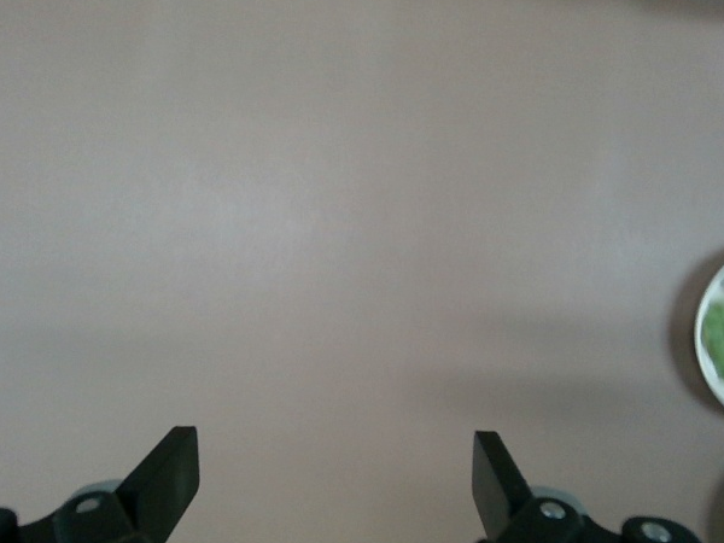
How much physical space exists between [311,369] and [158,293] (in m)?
0.195

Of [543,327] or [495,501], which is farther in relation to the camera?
[543,327]

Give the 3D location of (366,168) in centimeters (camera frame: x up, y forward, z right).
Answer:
(11.4, 51.8, 0.5)

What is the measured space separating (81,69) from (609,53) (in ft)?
1.937

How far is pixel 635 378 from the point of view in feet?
1.643

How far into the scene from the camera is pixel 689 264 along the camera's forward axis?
1.629ft

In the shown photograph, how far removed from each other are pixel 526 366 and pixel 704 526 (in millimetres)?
258

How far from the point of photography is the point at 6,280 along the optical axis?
543 millimetres

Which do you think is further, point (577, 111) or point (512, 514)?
point (577, 111)

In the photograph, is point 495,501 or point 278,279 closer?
point 495,501

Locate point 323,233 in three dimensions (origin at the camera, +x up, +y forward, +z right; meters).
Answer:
(0.042, 0.521, -0.042)

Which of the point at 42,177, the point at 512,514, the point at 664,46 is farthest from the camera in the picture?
the point at 42,177

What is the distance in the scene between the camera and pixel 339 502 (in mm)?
521

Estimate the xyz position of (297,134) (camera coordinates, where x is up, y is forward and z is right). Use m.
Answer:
(0.152, 0.522, -0.072)

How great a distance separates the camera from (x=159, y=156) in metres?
0.532

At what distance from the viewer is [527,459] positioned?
1.667ft

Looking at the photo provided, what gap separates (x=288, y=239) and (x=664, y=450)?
0.471 meters

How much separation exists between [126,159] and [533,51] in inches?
18.53

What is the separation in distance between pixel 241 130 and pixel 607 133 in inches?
15.78

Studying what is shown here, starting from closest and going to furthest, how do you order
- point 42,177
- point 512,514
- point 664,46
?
1. point 512,514
2. point 664,46
3. point 42,177

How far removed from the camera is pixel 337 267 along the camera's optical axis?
1.706 ft

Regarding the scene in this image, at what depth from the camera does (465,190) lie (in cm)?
51.1

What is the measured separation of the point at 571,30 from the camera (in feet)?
1.652
